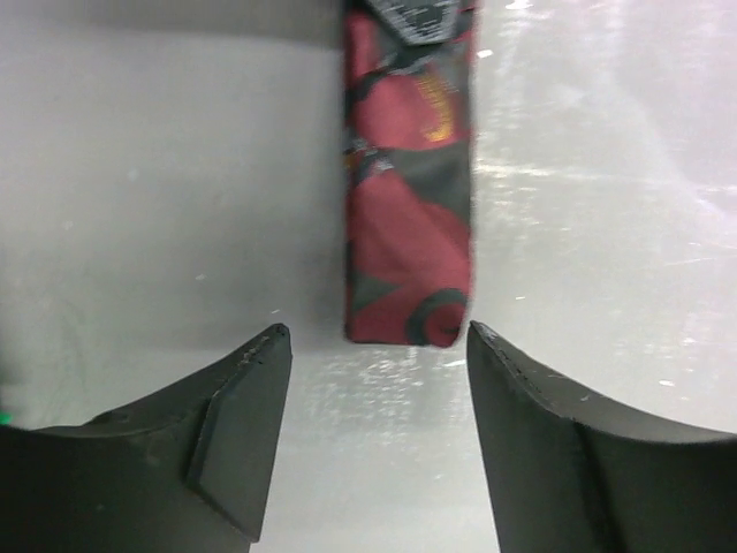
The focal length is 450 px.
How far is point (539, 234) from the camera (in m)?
0.16
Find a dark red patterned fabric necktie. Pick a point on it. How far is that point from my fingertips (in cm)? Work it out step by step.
Where the fingertips would meet: at (377, 335), depth ≈ 14.9 cm
Dark red patterned fabric necktie: at (408, 104), depth ≈ 11.7 cm
Ahead = object depth - fingertip depth = 11.7 - 14.9 = -3.2 cm
Right of the fingertips ≈ 0.8 cm
Down from the fingertips ≈ -6.4 cm
Total distance = √(ahead² + right² + down²) = √((-3.2)² + 0.8² + (-6.4)²) = 7.2 cm
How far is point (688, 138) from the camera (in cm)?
15.0
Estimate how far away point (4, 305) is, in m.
0.15
